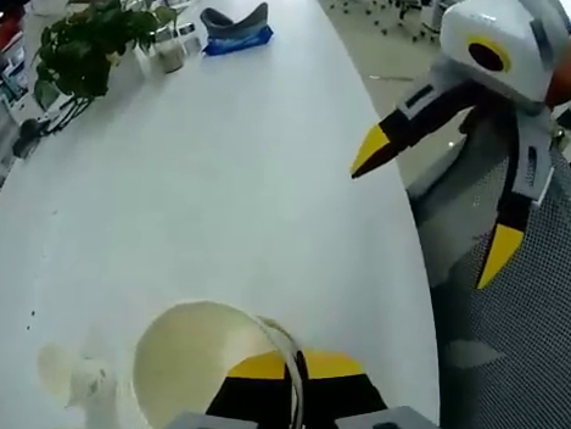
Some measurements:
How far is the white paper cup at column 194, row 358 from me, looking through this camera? Looks like 128mm.
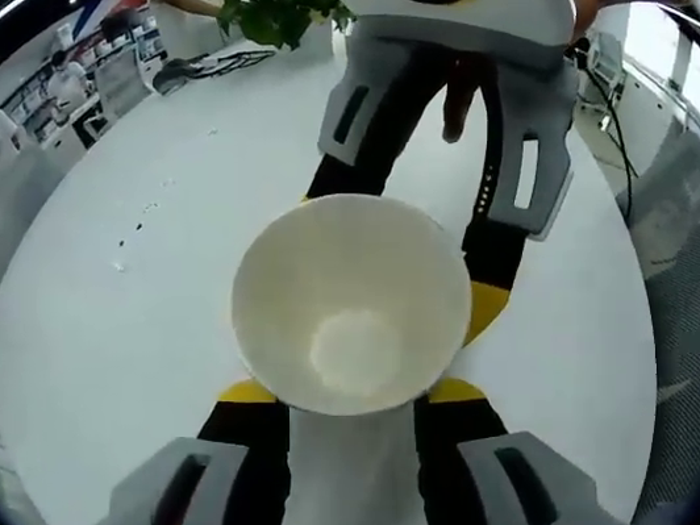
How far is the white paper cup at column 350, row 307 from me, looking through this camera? Looks like 109mm.
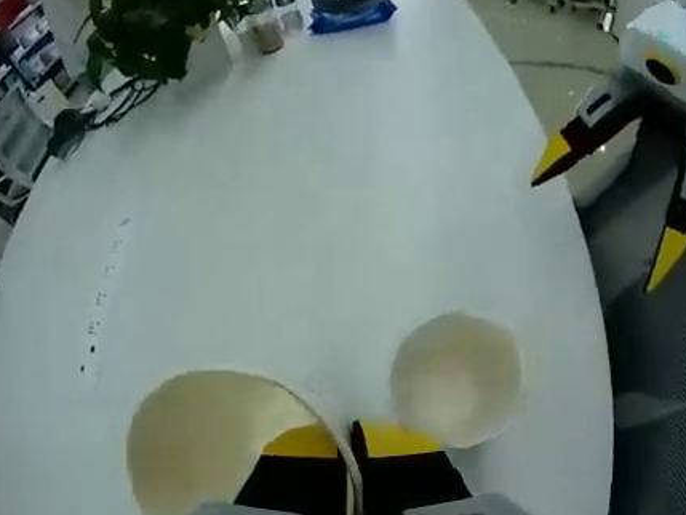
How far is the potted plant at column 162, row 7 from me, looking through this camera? Looks like 388mm.
